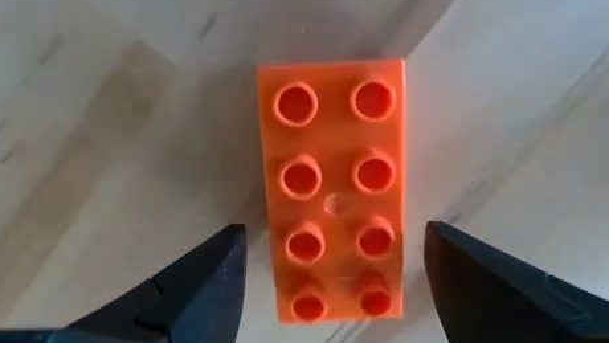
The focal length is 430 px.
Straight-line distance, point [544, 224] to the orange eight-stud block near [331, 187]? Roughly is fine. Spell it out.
seventy millimetres
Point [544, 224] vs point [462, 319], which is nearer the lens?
point [462, 319]
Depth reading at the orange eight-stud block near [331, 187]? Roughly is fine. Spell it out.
ninety-seven millimetres
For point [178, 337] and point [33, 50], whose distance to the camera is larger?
point [33, 50]
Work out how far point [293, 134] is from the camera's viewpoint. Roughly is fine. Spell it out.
ninety-four millimetres
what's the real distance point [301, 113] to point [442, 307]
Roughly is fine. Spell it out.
fifty-three millimetres
